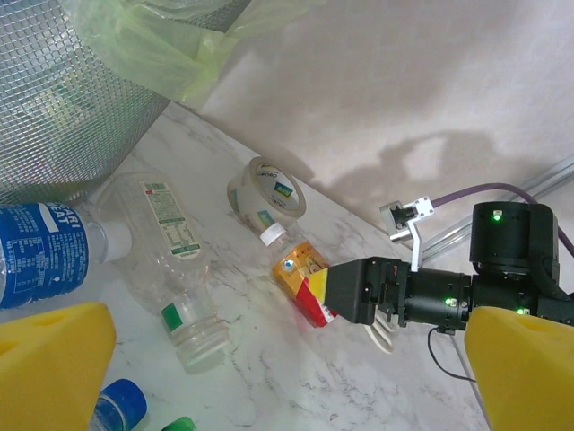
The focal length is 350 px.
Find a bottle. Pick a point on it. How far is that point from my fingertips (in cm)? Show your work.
Where the fingertips would meet: pixel (289, 323), depth ≈ 9.5 cm
Bottle: pixel (52, 242), depth ≈ 21.0 cm
Forward = object depth − fingertip depth = 21.0 − 9.5 = 11.5 cm
Right of the fingertips ≈ -14.2 cm
Down from the fingertips ≈ -1.2 cm
Total distance = √(forward² + right² + down²) = √(11.5² + (-14.2)² + (-1.2)²) = 18.3 cm
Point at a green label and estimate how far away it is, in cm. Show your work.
Location: (170, 314)
Opposite edges: (166, 306), (176, 327)
Apparent size = √((176 − 166)² + (327 − 306)²) = 23 px
True size ≈ 1.8 cm
Distance = focal length × true size / apparent size = 350 × 1.8 / 23 = 27.4 cm
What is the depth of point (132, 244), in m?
0.274
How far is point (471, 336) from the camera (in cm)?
9.4
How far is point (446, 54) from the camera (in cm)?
50.5
